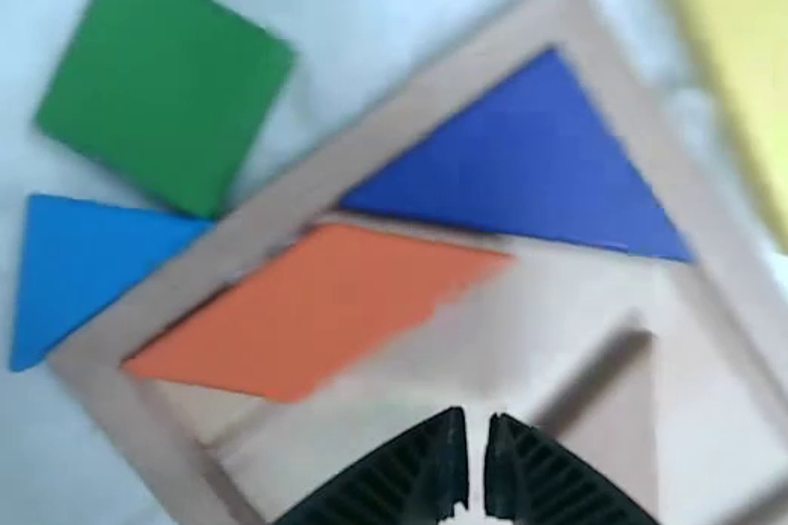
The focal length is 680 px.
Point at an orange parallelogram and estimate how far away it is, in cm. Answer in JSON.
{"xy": [310, 307], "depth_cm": 12.8}
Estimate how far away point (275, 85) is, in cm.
12.8
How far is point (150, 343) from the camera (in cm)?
13.0
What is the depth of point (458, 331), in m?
0.138
